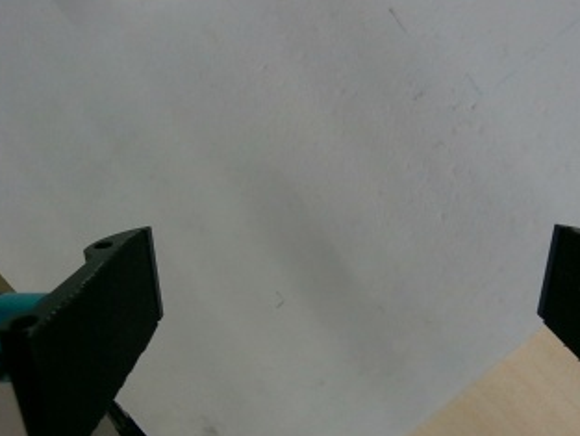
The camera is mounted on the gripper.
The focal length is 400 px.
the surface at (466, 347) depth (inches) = 8
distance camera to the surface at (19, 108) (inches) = 8
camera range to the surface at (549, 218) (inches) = 8
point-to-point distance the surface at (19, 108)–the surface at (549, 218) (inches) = 11
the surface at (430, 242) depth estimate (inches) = 8
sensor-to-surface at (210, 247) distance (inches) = 8
